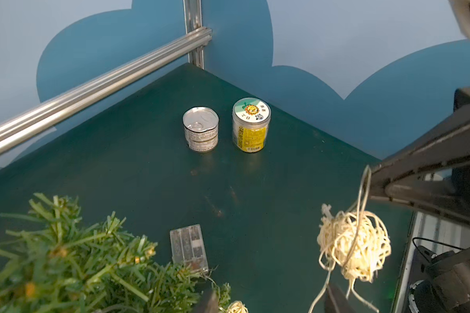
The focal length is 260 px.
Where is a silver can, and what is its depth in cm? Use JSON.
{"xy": [200, 118], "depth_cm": 55.8}
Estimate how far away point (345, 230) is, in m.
0.18
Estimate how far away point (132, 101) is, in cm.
63.4
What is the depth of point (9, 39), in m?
0.43
